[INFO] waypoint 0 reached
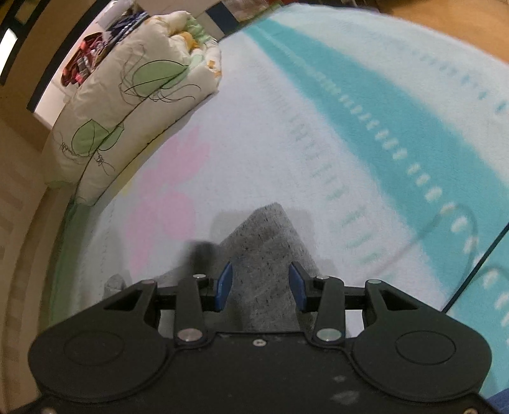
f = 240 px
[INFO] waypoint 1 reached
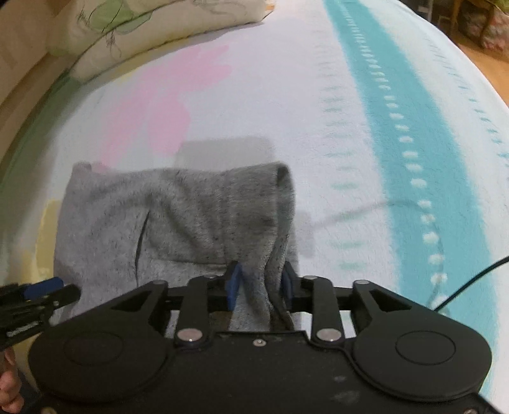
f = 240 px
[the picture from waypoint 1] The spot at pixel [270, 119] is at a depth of 295 millimetres.
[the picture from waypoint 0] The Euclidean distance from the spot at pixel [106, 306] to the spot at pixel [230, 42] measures 1006 millimetres.
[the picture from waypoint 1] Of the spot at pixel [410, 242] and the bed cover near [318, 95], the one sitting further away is the bed cover near [318, 95].
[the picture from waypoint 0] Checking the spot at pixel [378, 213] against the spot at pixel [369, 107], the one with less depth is the spot at pixel [378, 213].
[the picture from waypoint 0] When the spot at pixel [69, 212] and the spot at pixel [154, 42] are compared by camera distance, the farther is the spot at pixel [69, 212].
